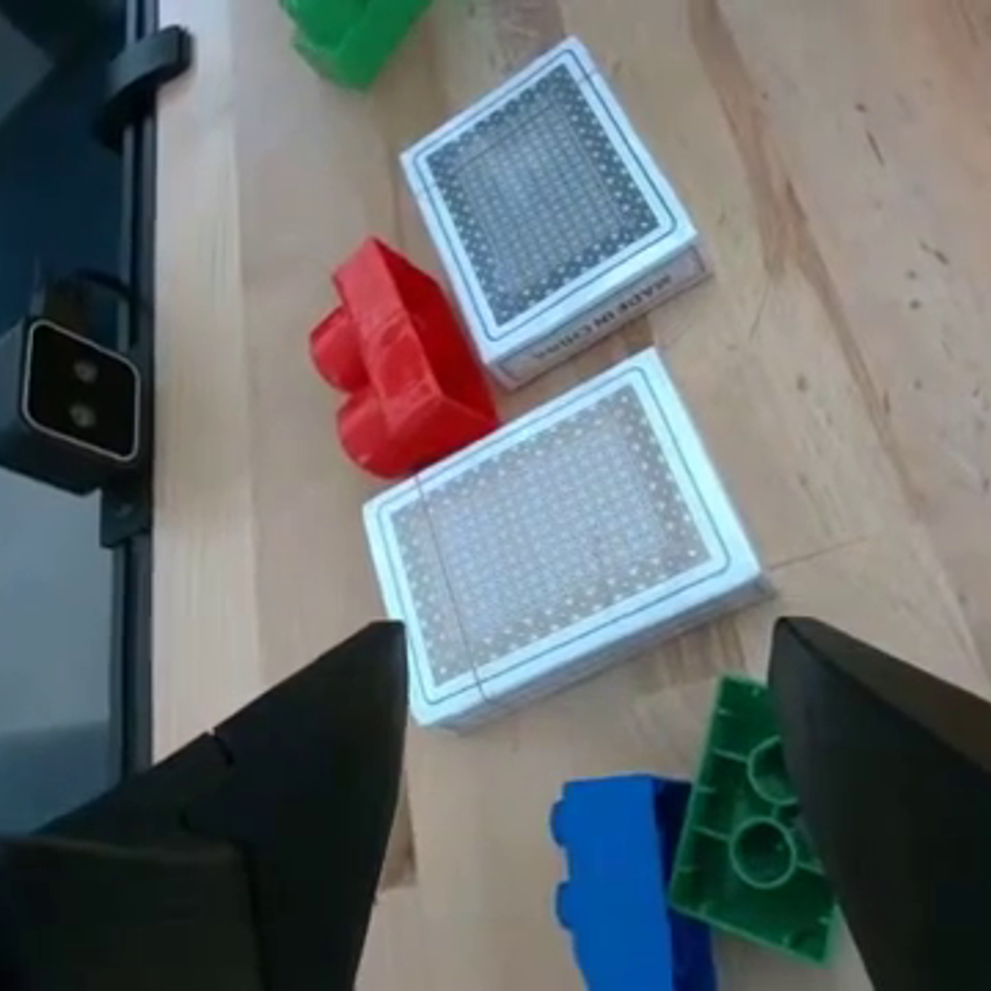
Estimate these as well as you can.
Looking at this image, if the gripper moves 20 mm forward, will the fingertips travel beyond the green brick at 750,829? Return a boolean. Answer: False
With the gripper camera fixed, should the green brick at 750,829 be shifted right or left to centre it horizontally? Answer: Left
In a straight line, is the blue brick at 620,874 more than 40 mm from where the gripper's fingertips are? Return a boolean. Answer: True
